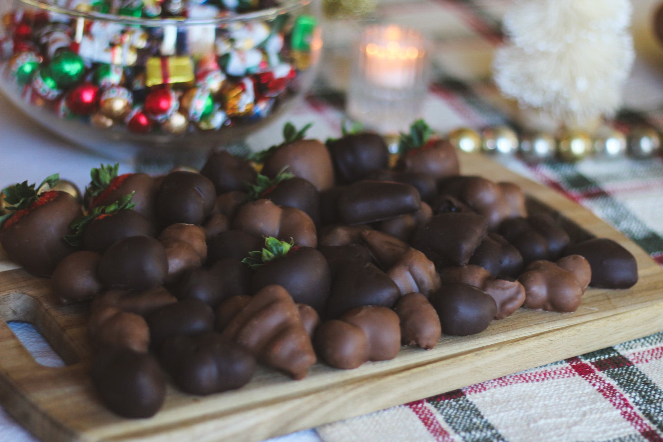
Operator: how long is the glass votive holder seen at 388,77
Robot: Maybe 7.1 centimetres.
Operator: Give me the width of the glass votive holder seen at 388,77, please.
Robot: My estimate is 5.1 centimetres.
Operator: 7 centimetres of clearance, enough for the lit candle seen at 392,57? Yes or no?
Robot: yes
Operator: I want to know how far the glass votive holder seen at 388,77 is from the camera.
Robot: Estimated at 67.8 centimetres.
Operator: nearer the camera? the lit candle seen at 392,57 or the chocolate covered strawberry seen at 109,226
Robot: The chocolate covered strawberry is nearer.
